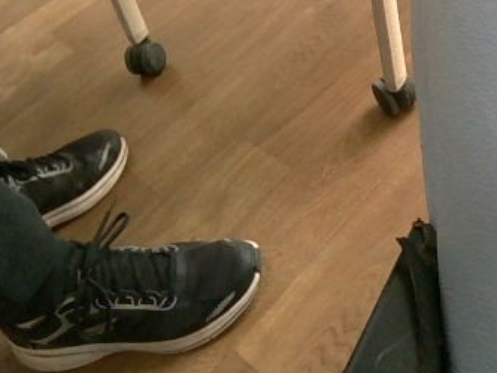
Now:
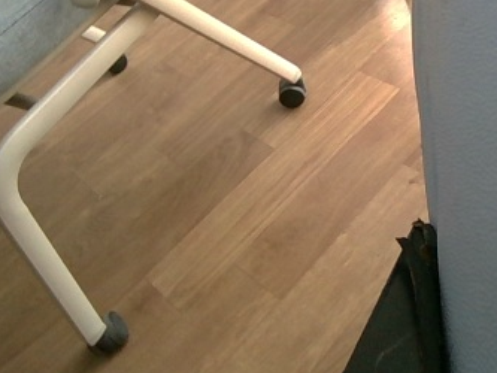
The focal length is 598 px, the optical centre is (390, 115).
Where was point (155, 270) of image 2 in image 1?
hidden
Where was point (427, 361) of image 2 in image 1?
on the gripper
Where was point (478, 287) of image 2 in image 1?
on the gripper
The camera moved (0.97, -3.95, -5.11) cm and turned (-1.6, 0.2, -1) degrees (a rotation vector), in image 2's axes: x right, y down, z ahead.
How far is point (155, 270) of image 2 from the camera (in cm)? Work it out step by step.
Match in image 1: hidden, so can't triangulate
Estimated depth ~ 88.2 cm
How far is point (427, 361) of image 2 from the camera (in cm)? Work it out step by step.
Match in image 1: it moves with the camera, so can't triangulate
Estimated depth ~ 6.8 cm
